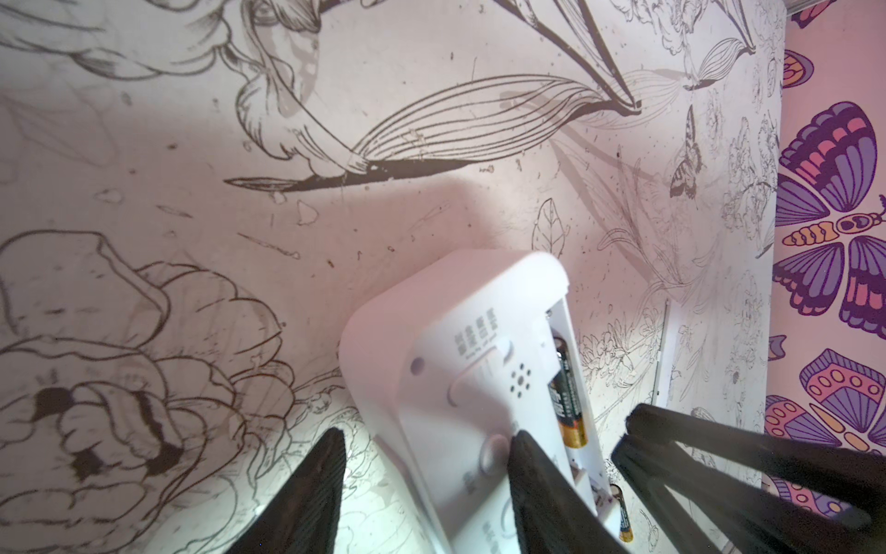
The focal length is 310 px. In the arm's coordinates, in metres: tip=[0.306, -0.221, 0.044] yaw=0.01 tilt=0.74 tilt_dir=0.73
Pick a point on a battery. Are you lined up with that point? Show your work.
Battery: pixel (561, 387)
Spot straight below the gripper: (428, 447)
Error right in the image: about 0.055 m
Error up in the image: about 0.008 m
Image right, in the arm's axes = (cos(yaw), sin(yaw)) = (cos(0.01), sin(0.01)) = (1.000, 0.010)
Image up, in the arm's axes = (-sin(yaw), cos(yaw)) = (-0.010, 1.000)
Move = error right * image right + error up * image up = 0.055 * (1.000, 0.010) + 0.008 * (-0.010, 1.000) = (0.055, 0.009) m
New position = tip + move = (0.306, -0.221) + (0.055, 0.009) = (0.361, -0.212) m
Distance to move = sqrt(0.055^2 + 0.009^2) = 0.056 m
Lined up (within 0.02 m)? 0.056 >= 0.02, so no
